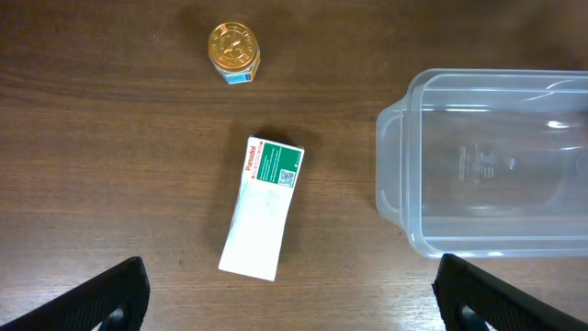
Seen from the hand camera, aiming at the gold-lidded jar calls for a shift up.
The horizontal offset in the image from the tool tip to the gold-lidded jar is 5.0 centimetres to the left.
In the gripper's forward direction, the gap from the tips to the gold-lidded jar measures 18.6 centimetres.
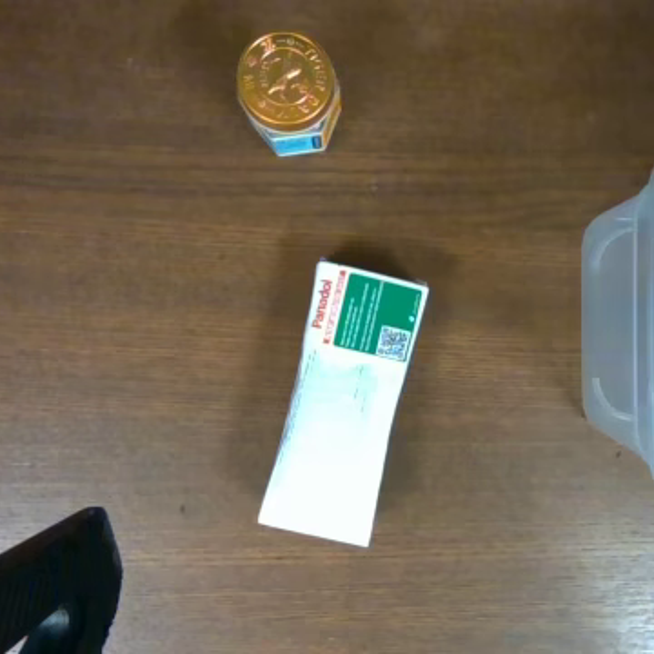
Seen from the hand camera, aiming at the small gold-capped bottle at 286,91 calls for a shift up.
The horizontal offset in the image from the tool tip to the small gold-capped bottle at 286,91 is 5.0 centimetres to the left.
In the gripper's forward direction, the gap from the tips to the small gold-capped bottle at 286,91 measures 18.6 centimetres.
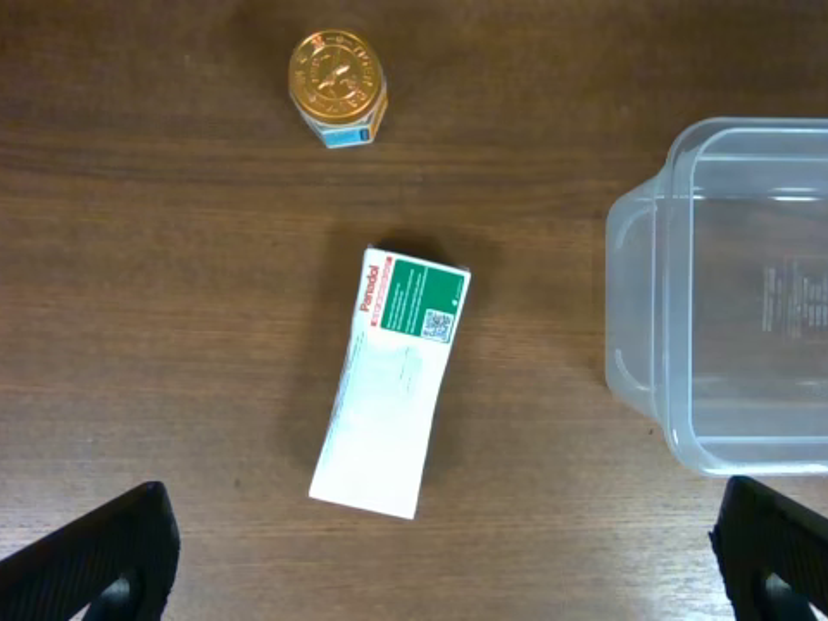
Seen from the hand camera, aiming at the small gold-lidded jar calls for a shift up.
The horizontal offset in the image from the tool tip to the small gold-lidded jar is 5.0 centimetres to the left.
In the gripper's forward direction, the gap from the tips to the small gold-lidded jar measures 18.6 centimetres.
